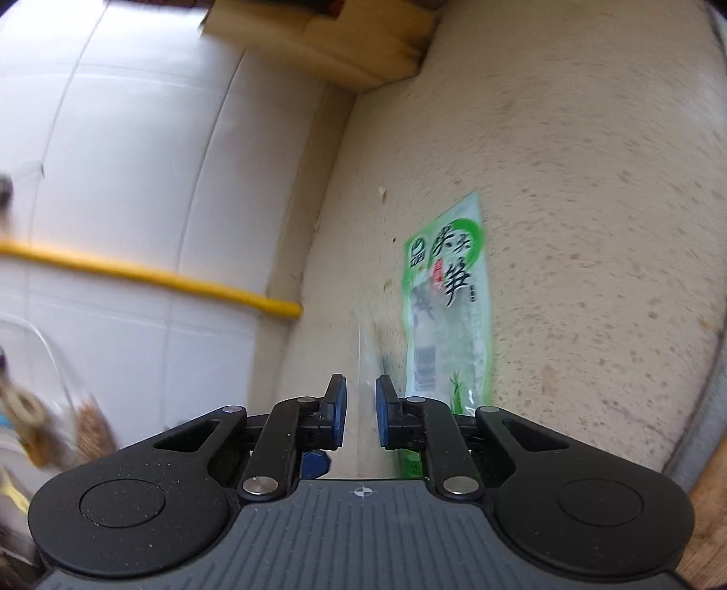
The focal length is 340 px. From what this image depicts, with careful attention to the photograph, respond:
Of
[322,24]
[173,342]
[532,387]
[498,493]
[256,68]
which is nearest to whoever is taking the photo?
[498,493]

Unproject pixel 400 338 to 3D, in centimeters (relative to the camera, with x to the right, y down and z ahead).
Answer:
(2.2, 1.9, 21.4)

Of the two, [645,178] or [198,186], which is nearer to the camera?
[645,178]

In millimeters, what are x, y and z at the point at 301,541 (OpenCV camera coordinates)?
(-10, 37, 44)

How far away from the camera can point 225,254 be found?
0.417 m

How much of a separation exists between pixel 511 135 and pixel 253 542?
0.622ft

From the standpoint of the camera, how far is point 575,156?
4.46 inches

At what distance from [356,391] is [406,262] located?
0.106 m

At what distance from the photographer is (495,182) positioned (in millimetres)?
157

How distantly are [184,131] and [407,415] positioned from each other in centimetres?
43.0

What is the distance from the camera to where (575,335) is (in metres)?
0.108

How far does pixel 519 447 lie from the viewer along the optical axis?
0.226 ft

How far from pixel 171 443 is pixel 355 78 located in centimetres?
38.4

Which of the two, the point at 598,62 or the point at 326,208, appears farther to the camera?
the point at 326,208

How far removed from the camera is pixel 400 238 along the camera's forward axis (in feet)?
0.772

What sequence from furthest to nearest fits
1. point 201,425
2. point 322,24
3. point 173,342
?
point 173,342 > point 322,24 > point 201,425

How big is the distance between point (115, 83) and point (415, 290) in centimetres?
46.0

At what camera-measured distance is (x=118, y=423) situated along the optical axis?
415mm

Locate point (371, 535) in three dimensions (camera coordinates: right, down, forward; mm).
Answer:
(1, 37, 47)

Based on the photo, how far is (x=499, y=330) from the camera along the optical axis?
0.142 m

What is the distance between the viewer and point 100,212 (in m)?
0.330

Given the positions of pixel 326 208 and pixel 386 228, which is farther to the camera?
pixel 326 208

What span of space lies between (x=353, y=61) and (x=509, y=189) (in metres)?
0.228
